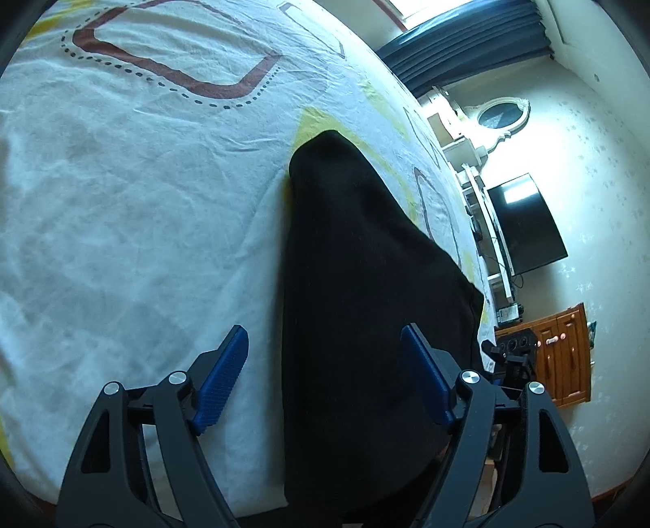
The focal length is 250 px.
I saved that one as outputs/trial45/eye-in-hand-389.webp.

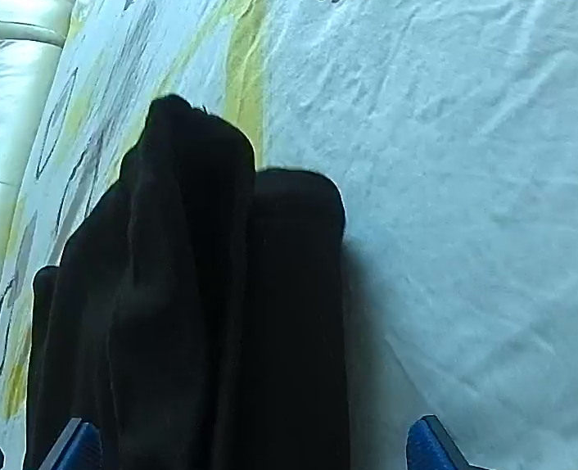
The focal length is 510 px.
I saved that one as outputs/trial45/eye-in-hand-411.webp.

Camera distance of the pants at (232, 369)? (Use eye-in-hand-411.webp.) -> roughly 11.6 cm
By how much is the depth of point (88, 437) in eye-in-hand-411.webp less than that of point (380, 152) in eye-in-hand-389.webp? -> 24.7 cm
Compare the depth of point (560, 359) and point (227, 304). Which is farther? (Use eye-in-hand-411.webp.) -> point (227, 304)
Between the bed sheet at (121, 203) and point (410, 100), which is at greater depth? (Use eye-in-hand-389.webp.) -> point (410, 100)
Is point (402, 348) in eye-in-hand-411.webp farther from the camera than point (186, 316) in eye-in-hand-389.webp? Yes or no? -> yes
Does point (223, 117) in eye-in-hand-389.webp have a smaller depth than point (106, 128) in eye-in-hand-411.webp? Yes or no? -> yes
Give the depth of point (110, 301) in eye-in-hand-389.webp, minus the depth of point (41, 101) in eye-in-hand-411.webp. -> -129.4 cm
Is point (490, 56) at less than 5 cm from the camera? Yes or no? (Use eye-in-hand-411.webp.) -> no
